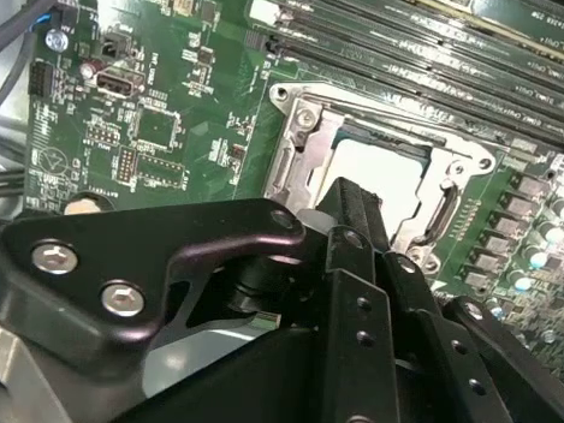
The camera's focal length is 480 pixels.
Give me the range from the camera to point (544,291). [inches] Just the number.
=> 9.4
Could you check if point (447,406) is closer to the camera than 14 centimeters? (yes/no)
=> Yes.
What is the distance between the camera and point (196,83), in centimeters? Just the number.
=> 20.0
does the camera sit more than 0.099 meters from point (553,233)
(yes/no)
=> Yes.
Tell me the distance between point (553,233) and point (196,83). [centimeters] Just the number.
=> 17.5
